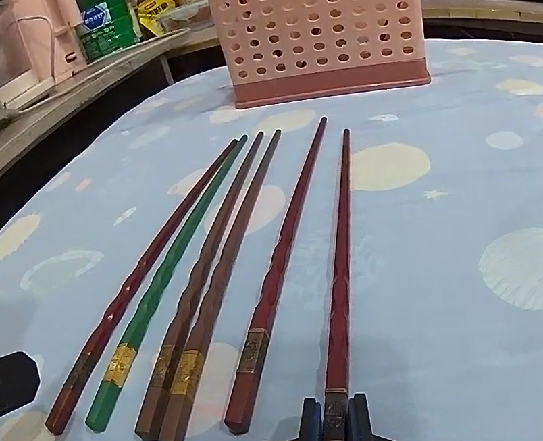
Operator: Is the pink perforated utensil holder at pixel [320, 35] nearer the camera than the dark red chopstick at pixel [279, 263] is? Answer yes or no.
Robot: No.
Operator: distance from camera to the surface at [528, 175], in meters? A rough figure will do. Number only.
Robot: 0.20
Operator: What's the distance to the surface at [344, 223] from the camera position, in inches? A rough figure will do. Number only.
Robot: 8
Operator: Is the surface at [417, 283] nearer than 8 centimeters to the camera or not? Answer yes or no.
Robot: No.
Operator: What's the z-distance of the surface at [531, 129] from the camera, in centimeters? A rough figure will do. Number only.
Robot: 24
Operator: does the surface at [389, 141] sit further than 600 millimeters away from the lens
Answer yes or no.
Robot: No.
